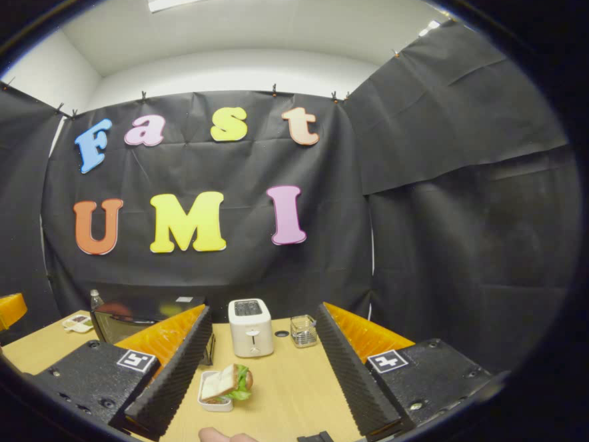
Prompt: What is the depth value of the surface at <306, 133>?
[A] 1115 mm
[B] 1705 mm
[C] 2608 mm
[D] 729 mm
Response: [A] 1115 mm

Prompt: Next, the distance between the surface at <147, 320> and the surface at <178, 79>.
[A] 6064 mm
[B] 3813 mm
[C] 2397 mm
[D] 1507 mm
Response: [D] 1507 mm

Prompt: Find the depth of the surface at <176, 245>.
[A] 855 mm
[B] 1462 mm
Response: [A] 855 mm

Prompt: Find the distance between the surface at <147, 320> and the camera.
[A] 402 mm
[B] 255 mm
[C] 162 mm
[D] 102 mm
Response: [A] 402 mm

